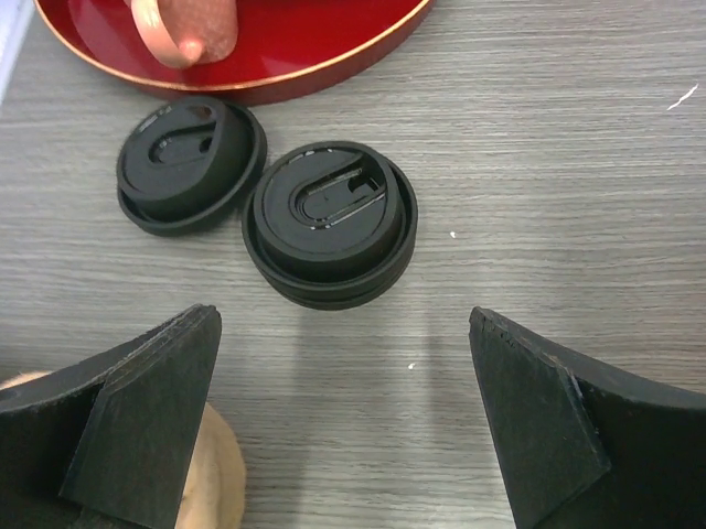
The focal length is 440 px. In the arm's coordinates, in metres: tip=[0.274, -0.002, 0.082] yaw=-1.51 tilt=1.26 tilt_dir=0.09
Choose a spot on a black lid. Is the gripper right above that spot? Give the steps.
Black lid: pixel (329, 215)
Going straight down, the gripper lands at: (356, 356)
Error right in the picture ≈ -0.010 m
Error up in the picture ≈ 0.061 m
Picture right, in the arm's axes = (cos(yaw), sin(yaw)) = (cos(-1.51), sin(-1.51)) = (0.061, -0.998)
Picture up, in the arm's axes = (-sin(yaw), cos(yaw)) = (0.998, 0.061)
Move = error right * picture right + error up * picture up = -0.010 * (0.061, -0.998) + 0.061 * (0.998, 0.061) = (0.060, 0.014) m
Target = tip + move = (0.274, -0.002) + (0.060, 0.014) = (0.334, 0.012) m
Distance to move = sqrt(0.060^2 + 0.014^2) = 0.062 m
Lined up (within 0.02 m)? 0.062 >= 0.02, so no
